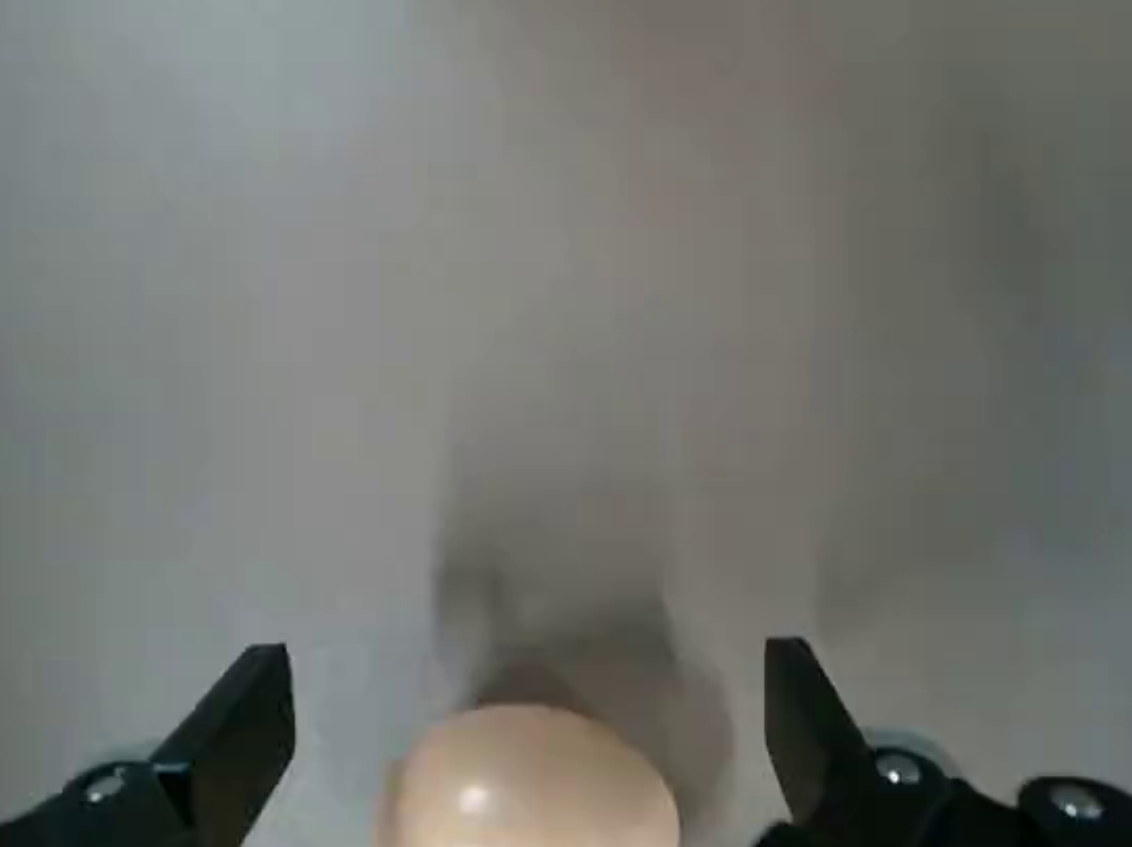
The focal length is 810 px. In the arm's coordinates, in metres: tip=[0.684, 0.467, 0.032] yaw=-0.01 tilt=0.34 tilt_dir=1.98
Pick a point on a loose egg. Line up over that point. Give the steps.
Loose egg: pixel (524, 785)
Going straight down, the gripper lands at: (554, 633)
Gap right in the picture ~ 0.000 m
Gap up in the picture ~ -0.022 m
Picture right, in the arm's axes = (cos(yaw), sin(yaw)) = (cos(-0.01), sin(-0.01)) = (1.000, -0.010)
Picture up, in the arm's axes = (-sin(yaw), cos(yaw)) = (0.010, 1.000)
Move = gap right * picture right + gap up * picture up = 0.000 * (1.000, -0.010) + (-0.022) * (0.010, 1.000) = (0.000, -0.022) m
Goal = tip + move = (0.684, 0.467) + (0.000, -0.022) = (0.684, 0.445) m
Length of the move = sqrt(0.000**2 + (-0.022)**2) = 0.022 m
Lined up already (within 0.02 m)? 0.022 >= 0.02, so no
